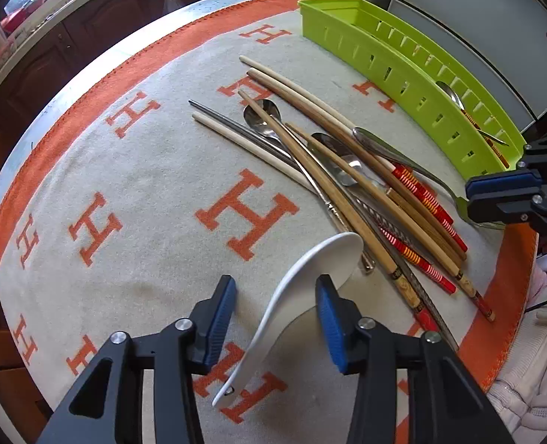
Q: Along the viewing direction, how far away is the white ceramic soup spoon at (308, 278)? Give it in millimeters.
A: ~111 millimeters
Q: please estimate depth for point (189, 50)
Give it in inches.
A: ~7.4 inches
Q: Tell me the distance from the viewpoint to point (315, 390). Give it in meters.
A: ~0.111 meters
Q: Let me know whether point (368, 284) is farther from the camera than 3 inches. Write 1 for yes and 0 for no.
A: 1
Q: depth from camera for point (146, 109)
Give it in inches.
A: ~6.4 inches
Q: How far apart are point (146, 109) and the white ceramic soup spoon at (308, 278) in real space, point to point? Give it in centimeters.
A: ~19.0 centimeters
